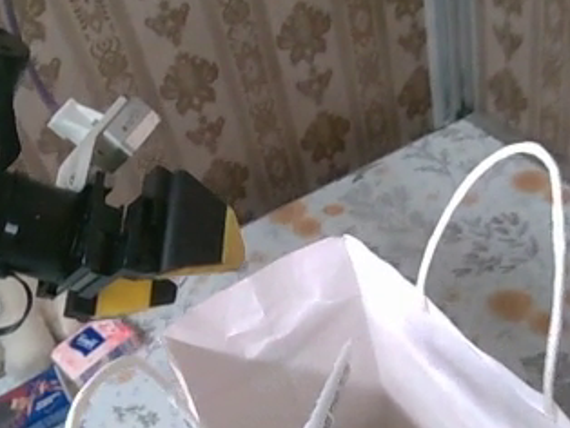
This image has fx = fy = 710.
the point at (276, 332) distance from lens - 14.9 inches
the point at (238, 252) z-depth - 16.4 inches
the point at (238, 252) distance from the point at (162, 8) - 15.8 inches
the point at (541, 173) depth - 30.9 inches
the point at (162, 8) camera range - 28.8 inches
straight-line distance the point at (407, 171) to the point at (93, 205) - 20.2 inches
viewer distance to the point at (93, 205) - 15.3 inches
